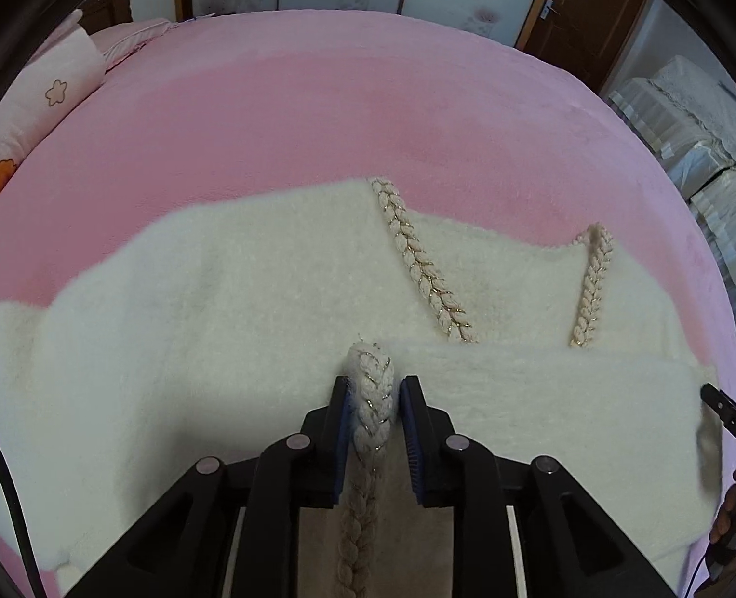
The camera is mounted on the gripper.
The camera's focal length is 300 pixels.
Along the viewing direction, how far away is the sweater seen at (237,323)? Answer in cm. Roughly 11.3 centimetres
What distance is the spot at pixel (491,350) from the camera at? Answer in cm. Roughly 12.8 centimetres
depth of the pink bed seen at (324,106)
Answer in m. Roughly 0.226 metres
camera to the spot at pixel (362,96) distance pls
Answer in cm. Roughly 24.4 centimetres
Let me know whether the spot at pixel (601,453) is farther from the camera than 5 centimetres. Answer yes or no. Yes
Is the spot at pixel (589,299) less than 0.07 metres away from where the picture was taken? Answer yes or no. No
